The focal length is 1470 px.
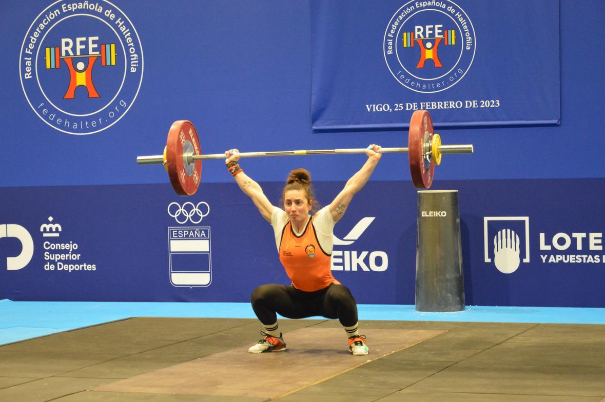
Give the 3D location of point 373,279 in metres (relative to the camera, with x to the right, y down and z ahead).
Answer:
(0.60, 0.65, 12.27)

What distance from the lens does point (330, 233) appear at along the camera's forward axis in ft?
27.4

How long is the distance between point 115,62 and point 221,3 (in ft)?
3.91

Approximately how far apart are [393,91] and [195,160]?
2.94 meters

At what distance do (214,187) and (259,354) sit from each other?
4615 millimetres

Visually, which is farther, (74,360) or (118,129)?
(118,129)

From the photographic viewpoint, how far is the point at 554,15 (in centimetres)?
1137

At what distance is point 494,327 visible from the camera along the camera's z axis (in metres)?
9.71

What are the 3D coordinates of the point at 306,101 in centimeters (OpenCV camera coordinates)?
(3, -85, 1248)

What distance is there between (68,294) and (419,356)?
6.10 metres

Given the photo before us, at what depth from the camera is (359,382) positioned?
7015 millimetres

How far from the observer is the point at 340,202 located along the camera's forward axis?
8276 millimetres

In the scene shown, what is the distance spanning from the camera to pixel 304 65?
12469 mm

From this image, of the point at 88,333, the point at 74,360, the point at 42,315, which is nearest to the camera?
the point at 74,360

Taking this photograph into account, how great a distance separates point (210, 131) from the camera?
1283 centimetres

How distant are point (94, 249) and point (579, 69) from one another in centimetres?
475

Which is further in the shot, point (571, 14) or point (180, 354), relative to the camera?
point (571, 14)

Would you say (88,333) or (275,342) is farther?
(88,333)

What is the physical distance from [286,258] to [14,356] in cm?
178

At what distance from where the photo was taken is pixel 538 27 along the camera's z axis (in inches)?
450

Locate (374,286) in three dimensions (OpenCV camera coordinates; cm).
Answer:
(60, 71, 1227)

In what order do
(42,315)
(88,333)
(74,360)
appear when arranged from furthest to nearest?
(42,315)
(88,333)
(74,360)

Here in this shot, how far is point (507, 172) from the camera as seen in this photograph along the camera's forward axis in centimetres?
1174
